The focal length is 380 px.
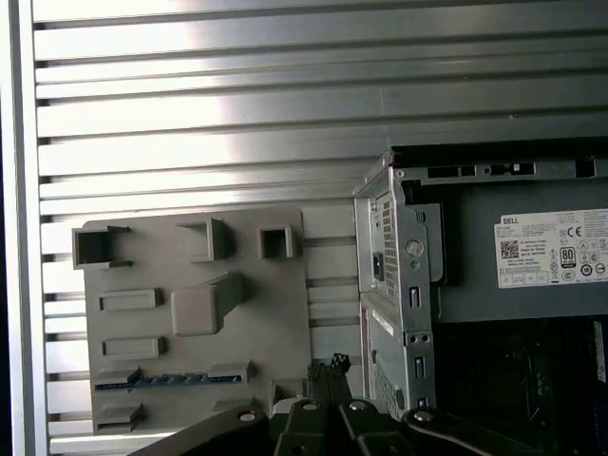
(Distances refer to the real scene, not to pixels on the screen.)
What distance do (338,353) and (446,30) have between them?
340 millimetres

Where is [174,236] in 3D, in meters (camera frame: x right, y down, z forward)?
(-0.126, 0.003, 0.369)

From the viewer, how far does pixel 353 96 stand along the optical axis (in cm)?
37.8

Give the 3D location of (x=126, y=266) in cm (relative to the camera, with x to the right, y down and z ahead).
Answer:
(-17.2, 3.3, 36.6)

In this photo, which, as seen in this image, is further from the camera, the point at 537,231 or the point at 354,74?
the point at 354,74

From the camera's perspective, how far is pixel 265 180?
0.376 metres

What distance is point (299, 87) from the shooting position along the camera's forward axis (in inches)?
14.90

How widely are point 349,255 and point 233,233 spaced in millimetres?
116

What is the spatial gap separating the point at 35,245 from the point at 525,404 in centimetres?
50.4

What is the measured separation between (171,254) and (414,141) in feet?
0.873

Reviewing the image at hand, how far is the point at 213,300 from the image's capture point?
231 millimetres

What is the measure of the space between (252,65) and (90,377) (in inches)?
13.80

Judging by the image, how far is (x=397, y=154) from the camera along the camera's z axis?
8.03 inches

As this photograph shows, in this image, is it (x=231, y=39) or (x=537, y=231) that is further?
(x=231, y=39)

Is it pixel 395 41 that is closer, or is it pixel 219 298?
pixel 219 298

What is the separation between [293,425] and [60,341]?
364 millimetres

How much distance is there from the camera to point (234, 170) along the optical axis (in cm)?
37.6

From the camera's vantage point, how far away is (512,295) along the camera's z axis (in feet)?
0.712

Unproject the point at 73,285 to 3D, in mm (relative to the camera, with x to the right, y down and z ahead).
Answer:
(-230, 53, 376)

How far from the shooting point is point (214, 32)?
38.1 cm

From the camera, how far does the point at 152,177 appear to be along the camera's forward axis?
1.238ft
